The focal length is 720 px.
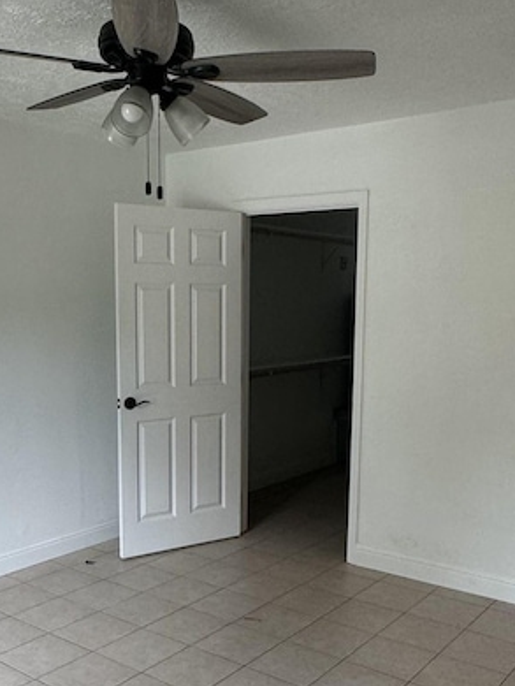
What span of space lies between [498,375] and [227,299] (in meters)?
1.70

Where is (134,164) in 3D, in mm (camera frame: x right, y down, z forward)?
(-792, -1124, 4730)

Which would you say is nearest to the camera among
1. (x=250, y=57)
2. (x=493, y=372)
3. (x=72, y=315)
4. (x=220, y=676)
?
(x=250, y=57)

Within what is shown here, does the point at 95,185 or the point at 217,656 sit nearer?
the point at 217,656

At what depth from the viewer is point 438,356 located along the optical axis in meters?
3.83

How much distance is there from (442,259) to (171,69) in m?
2.02

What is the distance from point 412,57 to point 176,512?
110 inches

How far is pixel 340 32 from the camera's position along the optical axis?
8.91 feet

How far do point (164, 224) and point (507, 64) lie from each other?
2000mm

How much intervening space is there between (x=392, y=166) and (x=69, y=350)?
213 cm

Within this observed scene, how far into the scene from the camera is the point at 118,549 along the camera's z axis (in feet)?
14.3

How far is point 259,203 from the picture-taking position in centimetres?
444

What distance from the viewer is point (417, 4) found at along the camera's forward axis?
2.48m

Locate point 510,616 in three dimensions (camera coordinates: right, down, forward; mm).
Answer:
(1238, 1345, 3457)

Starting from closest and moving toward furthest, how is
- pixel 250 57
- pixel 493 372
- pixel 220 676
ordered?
pixel 250 57 → pixel 220 676 → pixel 493 372

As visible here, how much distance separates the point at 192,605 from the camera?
11.6ft

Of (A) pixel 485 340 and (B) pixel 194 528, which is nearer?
(A) pixel 485 340

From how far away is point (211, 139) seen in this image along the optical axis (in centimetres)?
439

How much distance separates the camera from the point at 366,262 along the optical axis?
4037mm

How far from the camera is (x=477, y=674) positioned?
2889 mm

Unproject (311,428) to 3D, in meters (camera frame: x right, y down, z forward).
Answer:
(0.48, 0.78, 6.43)

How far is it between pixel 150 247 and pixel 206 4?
6.16 ft

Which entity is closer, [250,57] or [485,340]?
[250,57]
